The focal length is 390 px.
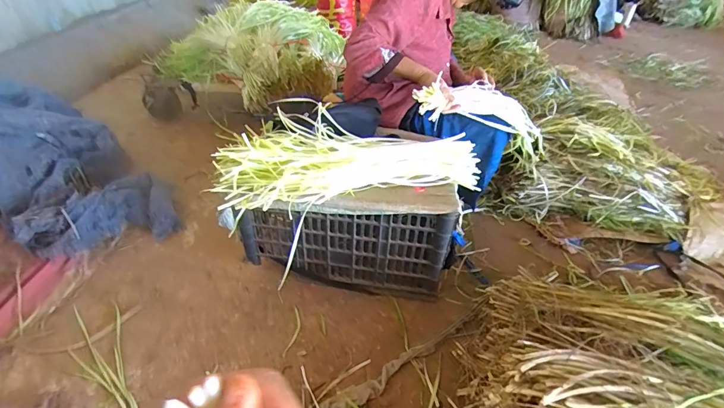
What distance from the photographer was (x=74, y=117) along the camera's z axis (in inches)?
46.84

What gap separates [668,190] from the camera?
121.9 centimetres

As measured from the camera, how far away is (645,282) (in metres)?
1.076

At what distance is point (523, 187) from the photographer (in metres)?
1.254

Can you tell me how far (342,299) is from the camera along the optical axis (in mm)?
982

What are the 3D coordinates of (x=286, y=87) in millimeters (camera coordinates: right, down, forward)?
(-282, -432, 1434)

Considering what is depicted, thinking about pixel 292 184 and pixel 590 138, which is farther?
pixel 590 138

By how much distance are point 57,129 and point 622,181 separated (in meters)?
1.721

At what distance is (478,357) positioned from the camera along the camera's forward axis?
2.589ft

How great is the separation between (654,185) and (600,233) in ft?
0.775

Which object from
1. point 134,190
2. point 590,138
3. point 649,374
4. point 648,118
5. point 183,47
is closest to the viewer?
point 649,374

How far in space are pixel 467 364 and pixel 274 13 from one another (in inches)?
55.63

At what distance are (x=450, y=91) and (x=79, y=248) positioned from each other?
3.309 ft

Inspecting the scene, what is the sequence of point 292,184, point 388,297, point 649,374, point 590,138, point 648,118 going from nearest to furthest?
point 649,374 → point 292,184 → point 388,297 → point 590,138 → point 648,118

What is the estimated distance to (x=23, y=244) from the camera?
0.998 metres

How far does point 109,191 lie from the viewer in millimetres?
1046

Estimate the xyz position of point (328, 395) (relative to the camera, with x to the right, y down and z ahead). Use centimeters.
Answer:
(-6.7, 38.4, 77.3)

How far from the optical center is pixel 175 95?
1494mm

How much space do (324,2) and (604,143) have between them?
74.26 inches

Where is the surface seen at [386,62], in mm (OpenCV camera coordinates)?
(61, -350, 951)

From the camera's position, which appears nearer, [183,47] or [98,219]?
[98,219]

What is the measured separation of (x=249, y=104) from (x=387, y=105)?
62.9 cm

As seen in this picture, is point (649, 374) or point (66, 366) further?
point (66, 366)
